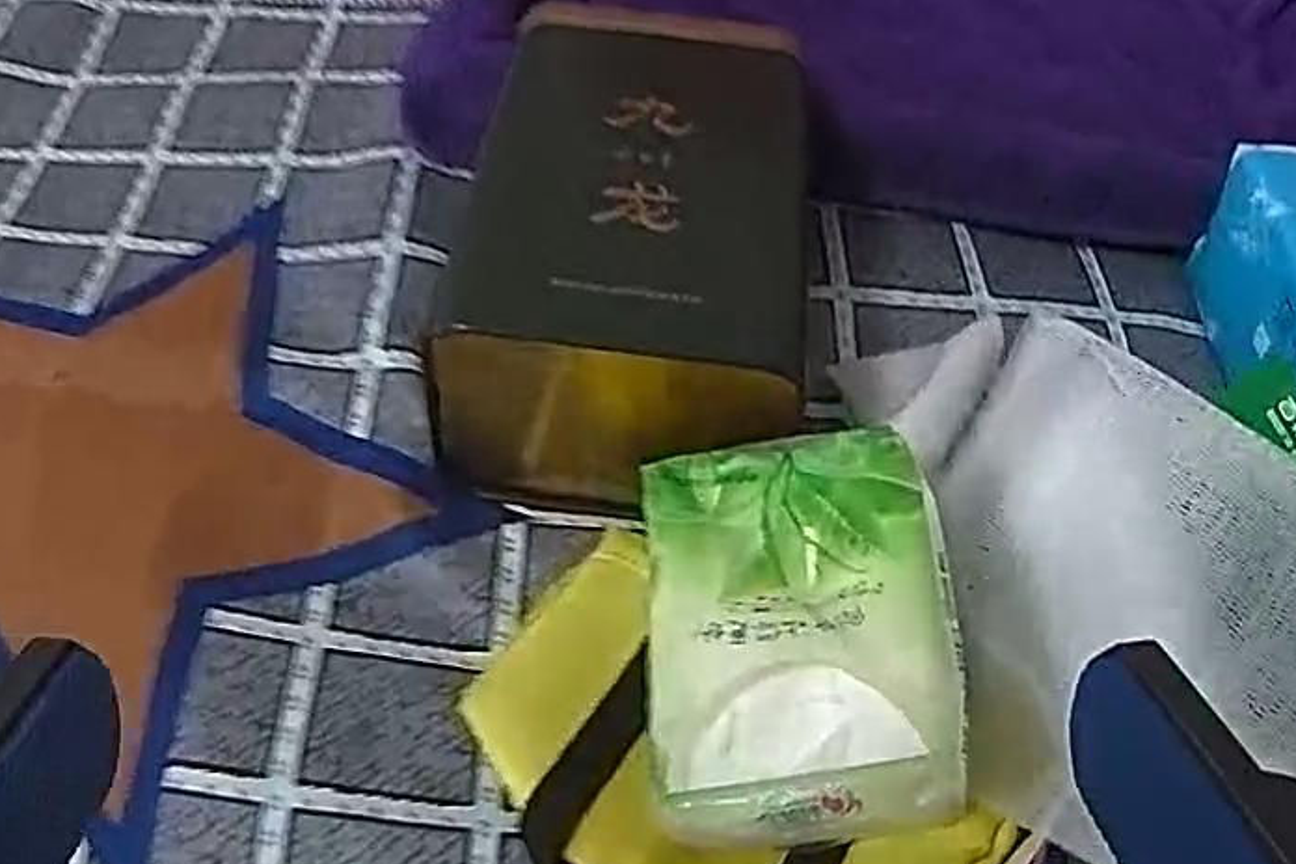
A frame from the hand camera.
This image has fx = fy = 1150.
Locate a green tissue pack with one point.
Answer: (794, 632)
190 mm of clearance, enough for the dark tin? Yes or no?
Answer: Yes
